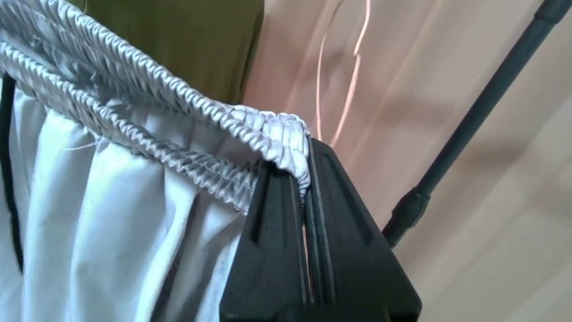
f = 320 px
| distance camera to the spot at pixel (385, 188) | 68.0 centimeters |
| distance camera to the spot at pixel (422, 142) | 61.5 centimeters |
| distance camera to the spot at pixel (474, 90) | 55.0 centimeters |
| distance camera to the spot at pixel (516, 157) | 57.7 centimeters |
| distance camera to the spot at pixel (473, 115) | 34.1 centimeters |
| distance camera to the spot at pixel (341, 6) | 55.6 centimeters |
